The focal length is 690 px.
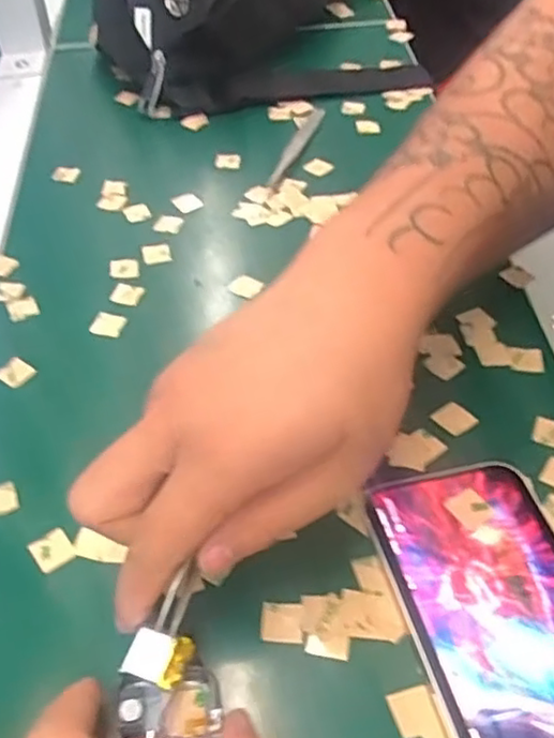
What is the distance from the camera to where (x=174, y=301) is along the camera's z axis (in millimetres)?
388

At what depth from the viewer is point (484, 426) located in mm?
330

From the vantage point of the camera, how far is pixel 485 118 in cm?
30.8

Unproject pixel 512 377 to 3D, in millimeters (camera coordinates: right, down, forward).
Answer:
(115, 5, 350)

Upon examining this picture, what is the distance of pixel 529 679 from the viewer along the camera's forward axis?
0.784 feet

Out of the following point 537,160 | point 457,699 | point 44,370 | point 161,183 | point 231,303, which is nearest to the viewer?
point 457,699

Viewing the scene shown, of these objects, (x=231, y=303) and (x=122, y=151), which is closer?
(x=231, y=303)

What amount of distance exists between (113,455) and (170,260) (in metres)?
0.203

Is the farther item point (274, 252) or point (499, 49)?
point (274, 252)

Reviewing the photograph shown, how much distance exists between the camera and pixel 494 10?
1164 mm

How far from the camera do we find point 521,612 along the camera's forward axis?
0.256m

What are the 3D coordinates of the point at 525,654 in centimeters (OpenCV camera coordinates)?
(8.8, 10.1, 24.5)

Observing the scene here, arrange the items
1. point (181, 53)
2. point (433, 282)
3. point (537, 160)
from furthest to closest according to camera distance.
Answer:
point (181, 53) → point (537, 160) → point (433, 282)

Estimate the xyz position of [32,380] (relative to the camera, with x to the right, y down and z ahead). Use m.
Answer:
(-0.124, 0.006, 0.347)

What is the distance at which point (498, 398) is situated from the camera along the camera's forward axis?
0.341 m

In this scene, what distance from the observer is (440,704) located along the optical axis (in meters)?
0.233

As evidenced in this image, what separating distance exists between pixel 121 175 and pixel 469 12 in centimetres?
87.4

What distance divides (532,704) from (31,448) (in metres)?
0.232

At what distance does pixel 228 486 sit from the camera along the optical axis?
0.712 feet

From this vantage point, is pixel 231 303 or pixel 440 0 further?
pixel 440 0

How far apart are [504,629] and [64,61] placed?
563mm

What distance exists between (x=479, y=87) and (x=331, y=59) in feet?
0.960

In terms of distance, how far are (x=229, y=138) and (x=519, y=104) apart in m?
0.244
